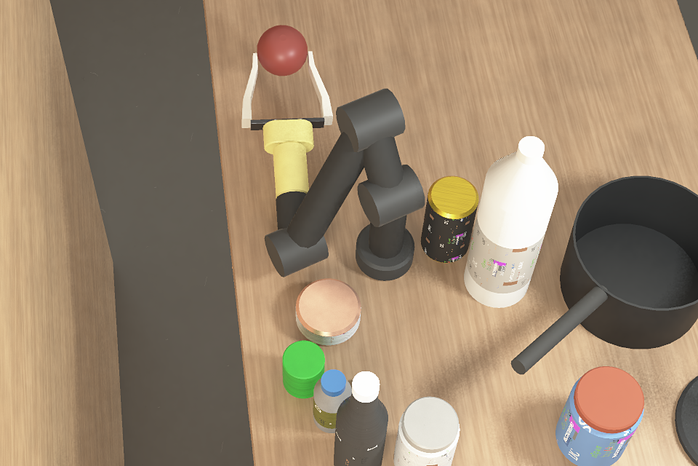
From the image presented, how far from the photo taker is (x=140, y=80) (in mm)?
3068

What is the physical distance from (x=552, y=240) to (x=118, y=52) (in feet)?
5.27

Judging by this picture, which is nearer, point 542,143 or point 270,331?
point 542,143

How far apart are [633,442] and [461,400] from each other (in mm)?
222

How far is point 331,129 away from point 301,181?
0.17m

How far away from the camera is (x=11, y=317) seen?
1.39 metres

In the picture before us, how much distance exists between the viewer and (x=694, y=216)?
5.696 ft

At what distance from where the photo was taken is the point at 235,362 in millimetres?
2702

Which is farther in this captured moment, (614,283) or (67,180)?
(67,180)

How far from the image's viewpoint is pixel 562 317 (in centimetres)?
160.0

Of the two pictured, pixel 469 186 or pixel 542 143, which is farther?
pixel 469 186

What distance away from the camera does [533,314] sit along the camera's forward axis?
5.714 feet

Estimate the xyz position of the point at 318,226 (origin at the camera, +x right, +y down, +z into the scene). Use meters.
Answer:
(-0.039, -0.009, 1.674)

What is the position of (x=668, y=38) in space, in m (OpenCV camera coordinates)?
(0.486, -0.296, 1.995)

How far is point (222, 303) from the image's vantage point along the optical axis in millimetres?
2772

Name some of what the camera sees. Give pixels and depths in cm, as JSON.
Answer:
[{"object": "cylinder", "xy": [302, 368], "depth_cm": 162.2}, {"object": "jar", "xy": [427, 434], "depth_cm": 151.6}]

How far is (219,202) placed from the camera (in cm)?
290.1

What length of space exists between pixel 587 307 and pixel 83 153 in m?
1.13
